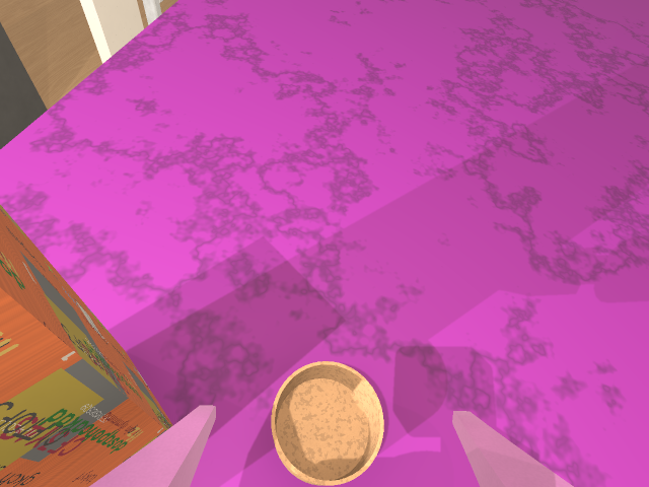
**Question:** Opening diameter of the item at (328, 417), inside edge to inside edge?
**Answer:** approx. 5 cm

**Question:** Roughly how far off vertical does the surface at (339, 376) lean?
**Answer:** approx. 4 deg

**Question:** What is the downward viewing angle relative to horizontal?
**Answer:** approx. 53 deg

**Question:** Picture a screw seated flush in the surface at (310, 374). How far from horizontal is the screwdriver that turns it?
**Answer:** approx. 4 deg

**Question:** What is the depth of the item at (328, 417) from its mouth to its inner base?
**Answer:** approx. 2 cm

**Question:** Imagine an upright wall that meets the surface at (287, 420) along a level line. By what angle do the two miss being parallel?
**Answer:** approx. 90 deg

